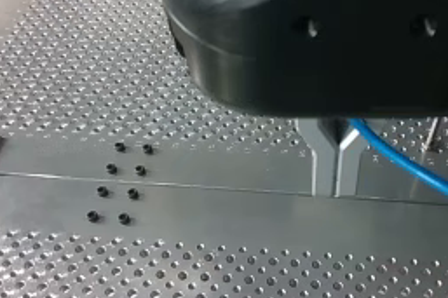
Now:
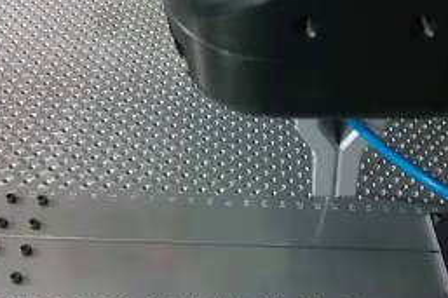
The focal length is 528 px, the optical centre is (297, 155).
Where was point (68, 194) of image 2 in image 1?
[171, 144]
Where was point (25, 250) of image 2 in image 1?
[132, 194]
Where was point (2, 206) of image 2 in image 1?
[112, 154]
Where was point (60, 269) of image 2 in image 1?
[163, 212]
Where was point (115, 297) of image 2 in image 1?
[213, 240]
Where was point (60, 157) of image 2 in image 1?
[163, 110]
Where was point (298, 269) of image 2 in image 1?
[391, 222]
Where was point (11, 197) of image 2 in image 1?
[119, 146]
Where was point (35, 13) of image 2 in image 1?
out of view
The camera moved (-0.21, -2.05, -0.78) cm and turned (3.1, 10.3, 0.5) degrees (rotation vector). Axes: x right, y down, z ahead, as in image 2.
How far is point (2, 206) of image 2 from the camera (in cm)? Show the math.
Match in image 1: (112, 154)
Lens distortion: small
With the camera's turn undone = (112, 154) rotated by (-3.1, -10.3, -0.5) degrees = (-3, 186)
Shift in y = 186 - 206 = -20 px
Pixels from centre = 186 - 155 = 31 px
Depth = (focal length × move down - pixels from centre × move ahead) / shift = (528 × (-2.05) - 31 × (-0.78)) / (-20) = (-1082.4 - (-24.18)) / (-20) = -1058.22 / (-20) = 52.9 cm
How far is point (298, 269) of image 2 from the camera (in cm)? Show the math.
Match in image 1: (391, 222)
Lens distortion: small
With the camera's turn undone = (391, 222) rotated by (-3.1, -10.3, -0.5) degrees = (296, 250)
Shift in y = 250 - 269 = -19 px
Pixels from centre = 250 - 155 = 95 px
Depth = (focal length × move down - pixels from centre × move ahead) / shift = (528 × (-2.05) - 95 × (-0.78)) / (-19) = (-1082.4 - (-74.1)) / (-19) = -1008.3 / (-19) = 53.1 cm
